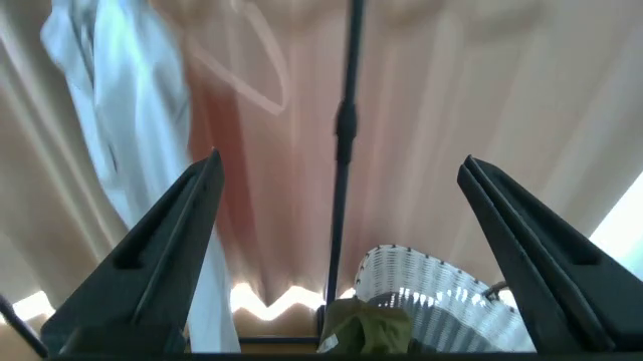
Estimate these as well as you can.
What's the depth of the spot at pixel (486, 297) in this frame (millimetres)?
655 millimetres
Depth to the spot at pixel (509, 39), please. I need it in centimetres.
65.6 centimetres
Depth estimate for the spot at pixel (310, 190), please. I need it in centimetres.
83.0 centimetres
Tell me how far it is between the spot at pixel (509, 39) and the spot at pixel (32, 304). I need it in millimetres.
1415 millimetres
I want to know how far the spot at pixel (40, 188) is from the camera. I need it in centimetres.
67.6 centimetres
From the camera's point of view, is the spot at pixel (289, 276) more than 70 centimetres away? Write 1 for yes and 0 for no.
1
